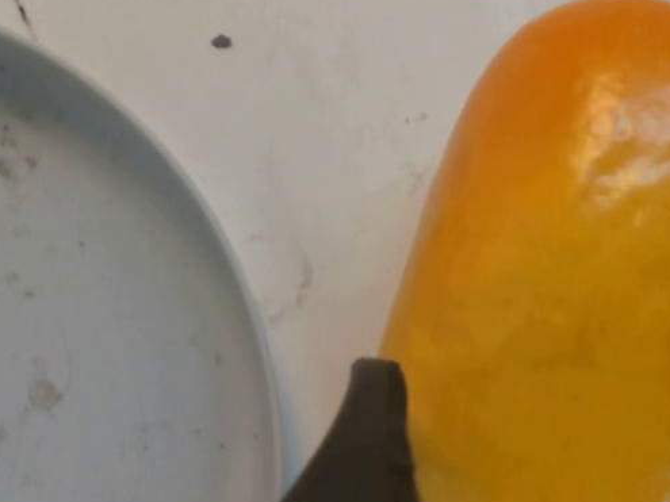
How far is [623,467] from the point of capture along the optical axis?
97 mm

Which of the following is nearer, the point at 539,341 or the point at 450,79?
the point at 539,341

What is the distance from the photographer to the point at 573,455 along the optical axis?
0.098 m

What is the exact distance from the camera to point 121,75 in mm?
163

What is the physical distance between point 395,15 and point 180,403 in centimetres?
8.3

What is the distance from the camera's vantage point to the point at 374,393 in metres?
0.098

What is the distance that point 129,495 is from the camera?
15.3cm

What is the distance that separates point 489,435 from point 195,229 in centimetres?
7.2

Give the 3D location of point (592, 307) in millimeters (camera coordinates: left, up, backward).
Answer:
(-30, -7, -96)

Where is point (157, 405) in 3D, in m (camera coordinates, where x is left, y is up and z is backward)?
(0.033, -0.029, -0.152)

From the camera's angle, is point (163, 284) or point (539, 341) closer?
point (539, 341)

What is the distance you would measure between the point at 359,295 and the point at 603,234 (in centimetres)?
6.7

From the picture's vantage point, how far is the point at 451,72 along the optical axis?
0.152 m

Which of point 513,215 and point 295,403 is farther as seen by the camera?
point 295,403

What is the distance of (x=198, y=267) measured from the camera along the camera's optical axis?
151mm

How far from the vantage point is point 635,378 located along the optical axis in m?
0.096

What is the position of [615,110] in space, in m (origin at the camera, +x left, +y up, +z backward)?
(-0.034, 0.017, -0.098)

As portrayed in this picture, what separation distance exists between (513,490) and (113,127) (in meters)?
0.096

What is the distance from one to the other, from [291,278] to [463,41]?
0.055 meters

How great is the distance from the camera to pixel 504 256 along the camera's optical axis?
10.0 cm

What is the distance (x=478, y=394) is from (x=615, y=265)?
0.073ft
